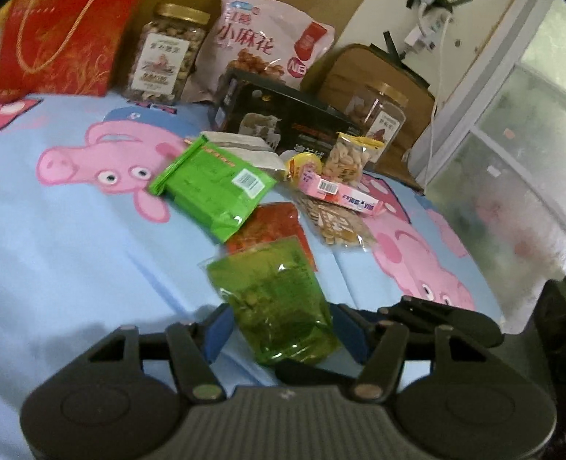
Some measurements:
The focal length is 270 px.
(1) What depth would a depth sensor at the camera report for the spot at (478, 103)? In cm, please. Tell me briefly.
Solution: Maybe 53.9 centimetres.
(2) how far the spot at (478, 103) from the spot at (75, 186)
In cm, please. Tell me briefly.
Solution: Straight line: 84.2 centimetres.
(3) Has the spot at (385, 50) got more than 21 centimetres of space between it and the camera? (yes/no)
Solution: Yes
